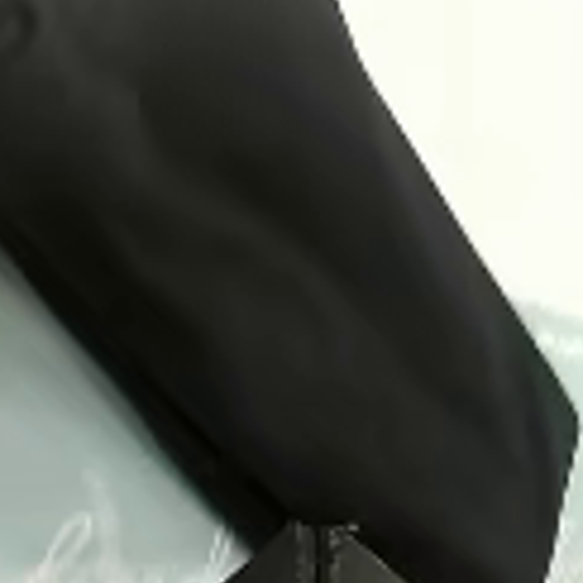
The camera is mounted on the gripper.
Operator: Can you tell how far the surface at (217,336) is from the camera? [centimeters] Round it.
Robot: Approx. 38 centimeters.
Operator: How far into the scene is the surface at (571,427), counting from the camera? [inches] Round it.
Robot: Approx. 22 inches.
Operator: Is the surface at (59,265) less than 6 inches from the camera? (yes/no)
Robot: No.
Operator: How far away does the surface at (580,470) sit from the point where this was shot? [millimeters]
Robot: Approx. 586 millimeters.
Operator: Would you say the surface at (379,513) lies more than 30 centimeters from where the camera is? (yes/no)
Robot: Yes.
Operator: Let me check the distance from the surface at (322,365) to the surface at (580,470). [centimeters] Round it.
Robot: Approx. 23 centimeters.
